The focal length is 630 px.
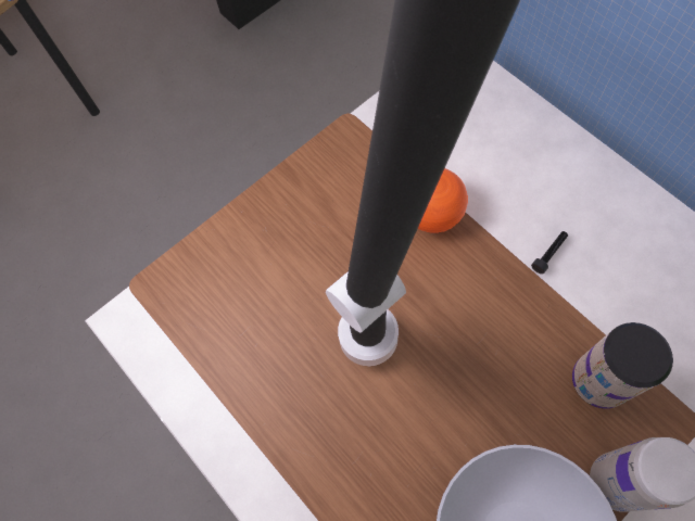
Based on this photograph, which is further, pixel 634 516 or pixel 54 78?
pixel 54 78

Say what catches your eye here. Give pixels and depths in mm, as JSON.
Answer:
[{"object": "bolt", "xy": [545, 258], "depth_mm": 777}, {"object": "jar", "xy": [646, 474], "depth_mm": 554}, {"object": "can", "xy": [622, 366], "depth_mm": 612}]

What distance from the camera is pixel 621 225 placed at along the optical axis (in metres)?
0.81

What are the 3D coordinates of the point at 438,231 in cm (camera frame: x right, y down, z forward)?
(11.3, -3.6, 78.2)

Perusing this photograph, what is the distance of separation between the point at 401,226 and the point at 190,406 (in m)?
0.47

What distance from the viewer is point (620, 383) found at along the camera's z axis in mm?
618

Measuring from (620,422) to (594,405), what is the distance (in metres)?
0.04

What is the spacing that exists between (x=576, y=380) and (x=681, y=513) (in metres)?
0.17

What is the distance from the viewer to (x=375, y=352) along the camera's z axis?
71.9 centimetres

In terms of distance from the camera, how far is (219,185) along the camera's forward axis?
1.71 m

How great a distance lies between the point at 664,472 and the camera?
21.81 inches

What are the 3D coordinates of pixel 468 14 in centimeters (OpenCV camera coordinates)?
(3.8, -7.7, 19.6)

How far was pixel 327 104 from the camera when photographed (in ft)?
5.89

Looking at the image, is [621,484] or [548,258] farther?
[548,258]

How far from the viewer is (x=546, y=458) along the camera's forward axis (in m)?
0.65

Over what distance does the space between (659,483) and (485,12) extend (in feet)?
1.66

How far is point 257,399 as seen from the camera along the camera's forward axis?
73.9 centimetres

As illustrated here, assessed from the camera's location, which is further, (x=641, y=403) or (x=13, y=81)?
(x=13, y=81)
